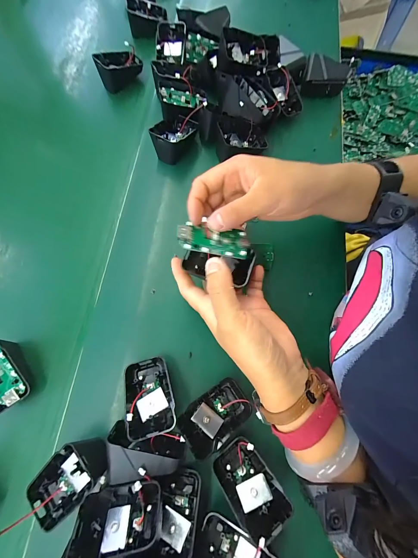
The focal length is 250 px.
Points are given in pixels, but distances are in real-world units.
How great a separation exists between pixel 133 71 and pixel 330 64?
302 mm

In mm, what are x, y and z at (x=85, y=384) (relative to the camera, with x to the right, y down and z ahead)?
(-141, 120, 286)

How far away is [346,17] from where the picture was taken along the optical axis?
0.860 metres

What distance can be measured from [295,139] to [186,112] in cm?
16.8

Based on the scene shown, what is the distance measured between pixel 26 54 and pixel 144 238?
2.270 ft

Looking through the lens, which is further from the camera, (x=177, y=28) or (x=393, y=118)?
(x=393, y=118)

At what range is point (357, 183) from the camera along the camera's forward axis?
0.243 m

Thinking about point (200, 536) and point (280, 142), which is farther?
point (280, 142)

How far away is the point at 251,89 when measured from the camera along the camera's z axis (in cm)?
35.0

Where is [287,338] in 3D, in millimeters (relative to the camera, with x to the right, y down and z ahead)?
(67, 51, 217)

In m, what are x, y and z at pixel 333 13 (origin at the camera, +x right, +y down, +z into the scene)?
(0.309, -0.660, 0.626)

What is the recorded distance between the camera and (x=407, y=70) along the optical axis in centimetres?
65.3

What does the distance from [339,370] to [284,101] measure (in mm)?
384

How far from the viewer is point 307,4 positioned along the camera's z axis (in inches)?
21.93

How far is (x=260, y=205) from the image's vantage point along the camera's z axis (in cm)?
21.2

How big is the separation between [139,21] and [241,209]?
0.473 m

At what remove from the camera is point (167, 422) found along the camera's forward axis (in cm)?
25.2

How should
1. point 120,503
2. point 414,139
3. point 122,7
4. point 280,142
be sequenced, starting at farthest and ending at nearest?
point 414,139 → point 122,7 → point 280,142 → point 120,503

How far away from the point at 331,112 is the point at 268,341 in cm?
40.0

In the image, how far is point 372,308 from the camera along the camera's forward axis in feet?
0.665

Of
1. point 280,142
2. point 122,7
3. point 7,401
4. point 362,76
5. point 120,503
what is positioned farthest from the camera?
point 362,76

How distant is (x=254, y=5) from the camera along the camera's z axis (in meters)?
0.559
